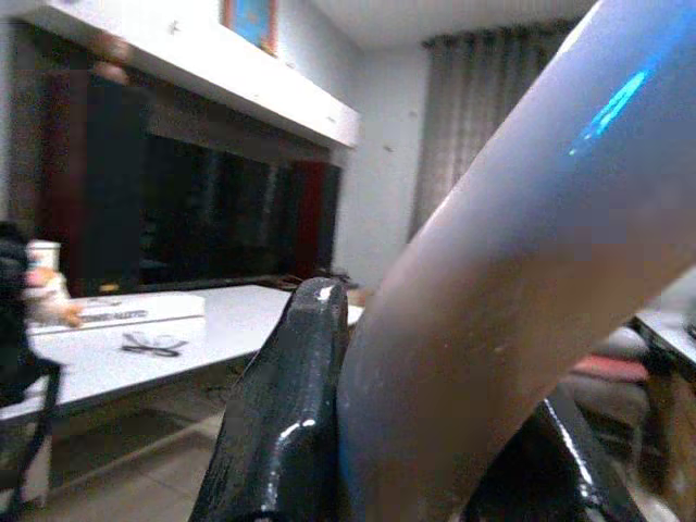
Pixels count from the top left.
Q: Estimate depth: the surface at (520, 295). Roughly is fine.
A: 6cm
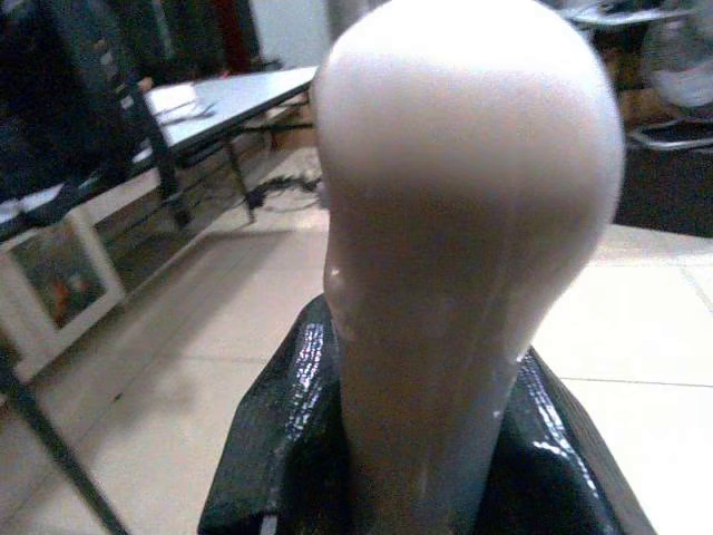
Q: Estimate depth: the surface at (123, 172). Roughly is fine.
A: 70cm
